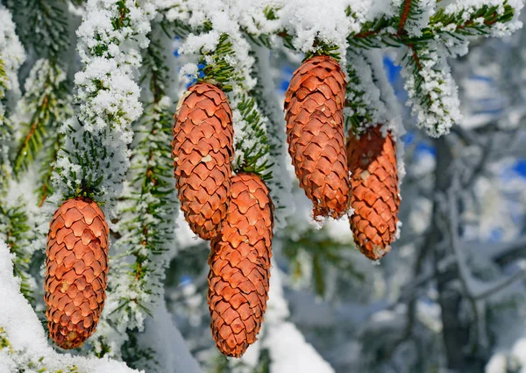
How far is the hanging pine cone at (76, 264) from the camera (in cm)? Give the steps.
Edge pixels: (80, 197), (72, 349)
True span ~ 10.9 cm
Span in the image = sqrt((80 - 72)**2 + (349 - 197)**2) = 152 px
Focal length ~ 1570 px
Depth = focal length * true span / span in the image = 1570 * 10.9 / 152 = 112.6 cm
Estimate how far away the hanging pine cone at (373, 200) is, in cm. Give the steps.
Edge pixels: (371, 127), (376, 260)
True span ~ 10.3 cm
Span in the image = sqrt((376 - 371)**2 + (260 - 127)**2) = 133 px
Depth = focal length * true span / span in the image = 1570 * 10.3 / 133 = 121.6 cm
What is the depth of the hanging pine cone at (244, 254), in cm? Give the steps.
Edge pixels: (245, 173), (234, 356)
True span ~ 13.4 cm
Span in the image = sqrt((245 - 234)**2 + (356 - 173)**2) = 183 px
Depth = focal length * true span / span in the image = 1570 * 13.4 / 183 = 115.0 cm
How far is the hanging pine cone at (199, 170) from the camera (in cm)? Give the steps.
Edge pixels: (202, 82), (202, 239)
True span ~ 11.2 cm
Span in the image = 239 - 82 = 157 px
Depth = focal length * true span / span in the image = 1570 * 11.2 / 157 = 112.0 cm
